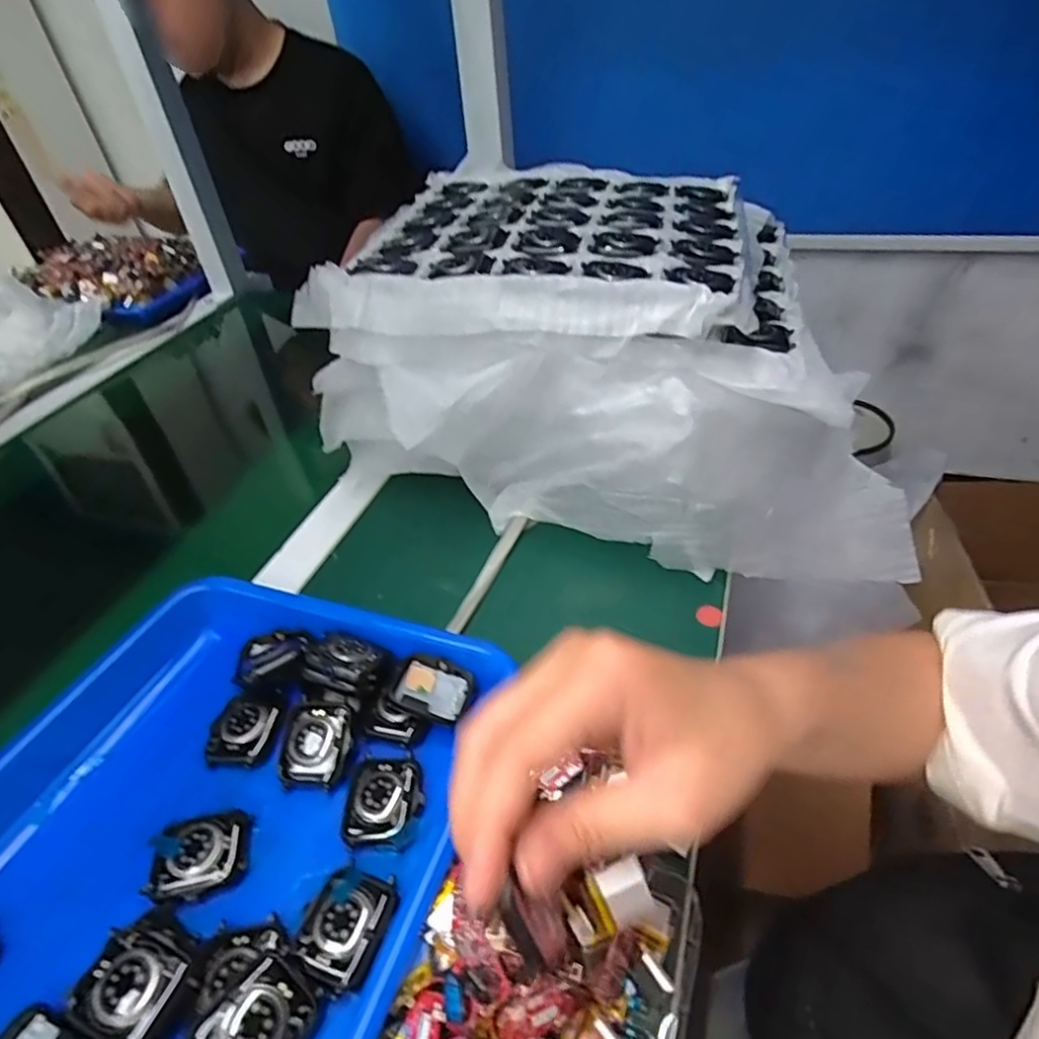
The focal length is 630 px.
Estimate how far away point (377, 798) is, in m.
0.309
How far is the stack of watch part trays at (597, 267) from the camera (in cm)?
49.3
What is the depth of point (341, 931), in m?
0.270
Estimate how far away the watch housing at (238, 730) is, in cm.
34.7
